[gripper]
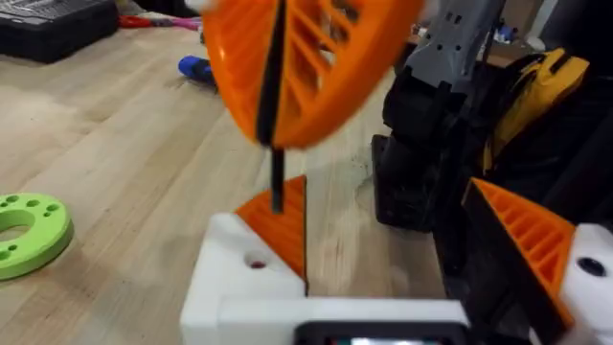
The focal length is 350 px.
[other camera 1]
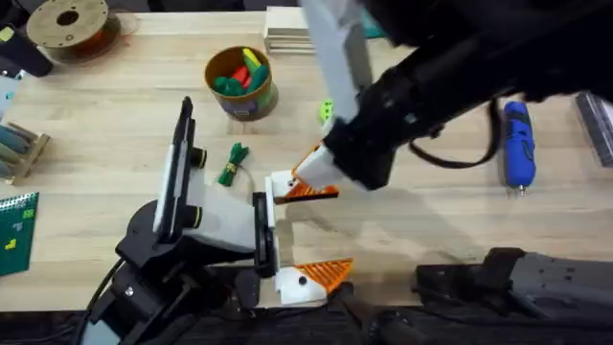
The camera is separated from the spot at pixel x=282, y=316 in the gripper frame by 11.2 cm.
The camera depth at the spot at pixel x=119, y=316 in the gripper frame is 27.9 cm.
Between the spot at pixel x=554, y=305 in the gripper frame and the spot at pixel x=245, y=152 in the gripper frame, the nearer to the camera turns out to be the spot at pixel x=554, y=305 in the gripper frame.
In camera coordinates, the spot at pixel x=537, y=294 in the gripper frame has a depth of 13.1 cm.
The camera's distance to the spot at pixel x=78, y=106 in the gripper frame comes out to 49.8 cm.
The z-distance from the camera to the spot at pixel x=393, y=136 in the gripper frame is 43.9 cm.
